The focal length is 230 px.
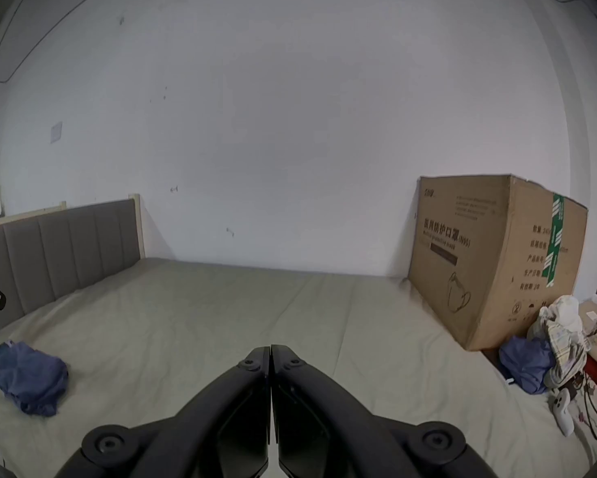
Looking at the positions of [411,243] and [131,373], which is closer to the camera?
[131,373]

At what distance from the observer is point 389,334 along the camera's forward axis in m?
0.617

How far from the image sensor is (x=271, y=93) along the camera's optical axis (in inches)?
38.40

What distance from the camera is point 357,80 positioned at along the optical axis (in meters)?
0.929

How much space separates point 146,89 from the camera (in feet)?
3.241

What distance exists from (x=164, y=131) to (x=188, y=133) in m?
0.162

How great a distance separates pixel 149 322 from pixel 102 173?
122.0cm

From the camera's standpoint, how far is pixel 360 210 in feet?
3.515

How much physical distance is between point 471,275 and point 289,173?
0.853m

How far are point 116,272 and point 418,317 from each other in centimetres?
139.5

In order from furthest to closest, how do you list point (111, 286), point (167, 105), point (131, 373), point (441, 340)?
point (167, 105)
point (111, 286)
point (441, 340)
point (131, 373)

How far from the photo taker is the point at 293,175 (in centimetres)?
105.9

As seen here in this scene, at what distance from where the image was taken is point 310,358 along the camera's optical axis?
1.692 ft

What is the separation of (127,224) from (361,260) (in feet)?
4.151

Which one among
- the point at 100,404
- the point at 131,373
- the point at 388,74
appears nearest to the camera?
the point at 100,404

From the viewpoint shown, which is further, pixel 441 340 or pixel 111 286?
pixel 111 286

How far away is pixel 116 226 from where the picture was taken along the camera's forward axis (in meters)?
0.948

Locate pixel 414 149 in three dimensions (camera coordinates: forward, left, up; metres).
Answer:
(0.983, -0.563, 0.431)

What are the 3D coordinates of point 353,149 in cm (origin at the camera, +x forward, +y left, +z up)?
(101.2, -26.1, 41.3)

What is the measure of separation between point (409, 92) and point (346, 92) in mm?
324

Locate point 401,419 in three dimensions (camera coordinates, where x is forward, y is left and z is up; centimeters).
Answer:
(32.9, -21.0, -34.2)

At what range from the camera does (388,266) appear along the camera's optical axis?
111.9 cm

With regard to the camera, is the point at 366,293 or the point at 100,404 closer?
the point at 100,404
